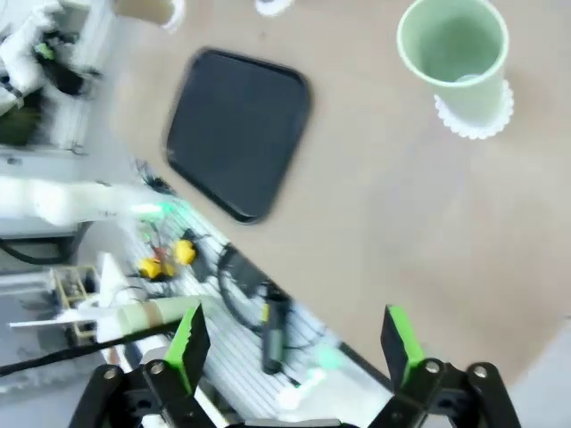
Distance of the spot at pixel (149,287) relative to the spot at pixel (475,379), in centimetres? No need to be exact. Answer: About 104 cm
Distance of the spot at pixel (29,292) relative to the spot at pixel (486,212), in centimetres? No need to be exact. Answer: About 423 cm
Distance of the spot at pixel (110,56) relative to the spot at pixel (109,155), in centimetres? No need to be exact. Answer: About 130 cm
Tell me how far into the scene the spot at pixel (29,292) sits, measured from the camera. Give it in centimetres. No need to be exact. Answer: About 290 cm
